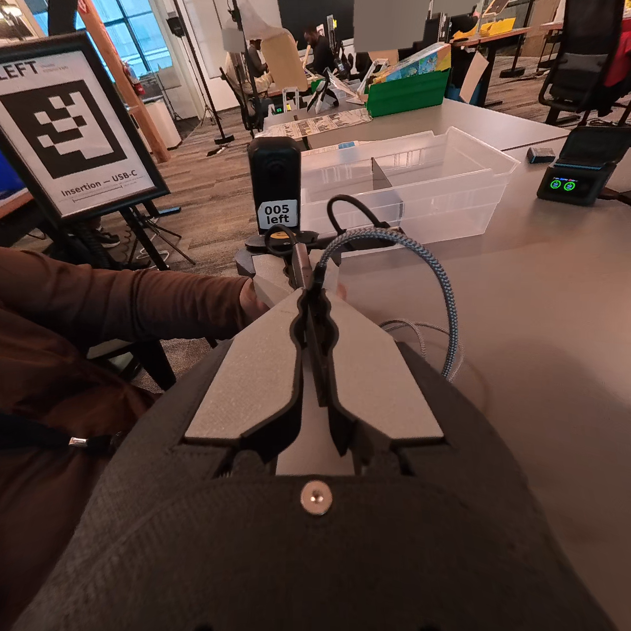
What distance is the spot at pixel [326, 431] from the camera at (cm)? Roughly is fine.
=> 24 cm.
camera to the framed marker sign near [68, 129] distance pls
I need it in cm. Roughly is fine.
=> 55 cm.
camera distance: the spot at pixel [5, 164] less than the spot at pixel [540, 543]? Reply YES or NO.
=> NO.
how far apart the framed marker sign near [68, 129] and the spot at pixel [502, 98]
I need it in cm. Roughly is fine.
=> 519 cm.
